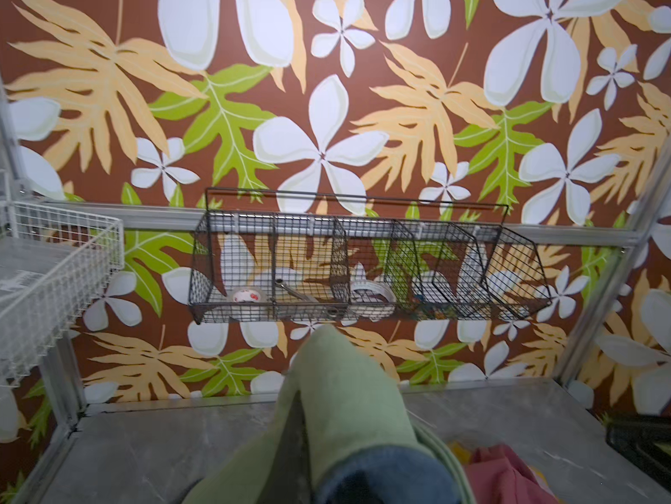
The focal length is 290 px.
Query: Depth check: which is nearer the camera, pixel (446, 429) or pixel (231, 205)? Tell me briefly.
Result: Pixel (231, 205), it seems.
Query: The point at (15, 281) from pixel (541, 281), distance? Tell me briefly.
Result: Best guess: 94.5 cm.
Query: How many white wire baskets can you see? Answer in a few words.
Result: One white basket
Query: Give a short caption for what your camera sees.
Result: Wire baskets against floral wallpaper
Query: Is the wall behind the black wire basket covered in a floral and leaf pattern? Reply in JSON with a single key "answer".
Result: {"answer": "yes"}
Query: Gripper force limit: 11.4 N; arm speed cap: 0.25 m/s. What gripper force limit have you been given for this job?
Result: The gripper force limit is 11.4 N.
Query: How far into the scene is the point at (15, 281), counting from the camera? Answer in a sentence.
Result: I'd estimate 29.8 cm.
